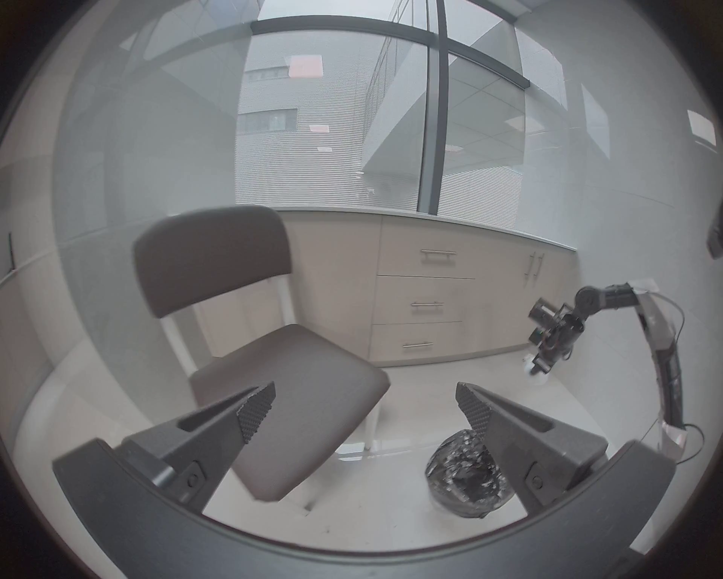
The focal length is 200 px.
How far back from the surface at x=200, y=341 is the surface at x=253, y=126 along the optical axis? 117mm
How far off is the surface at x=276, y=314 from the surface at x=367, y=428? 545mm
What's the distance to the surface at x=200, y=238 from the camera position? 338mm
If I'm looking through this camera, how far away is the surface at x=522, y=204? 1137mm
From where the camera stands, is the surface at x=367, y=428 or the surface at x=276, y=314 closer? the surface at x=367, y=428
Find the distance between the surface at x=311, y=438 and the camera. 284mm
How far is the surface at x=200, y=341 located from the surface at x=522, y=204? 2202mm
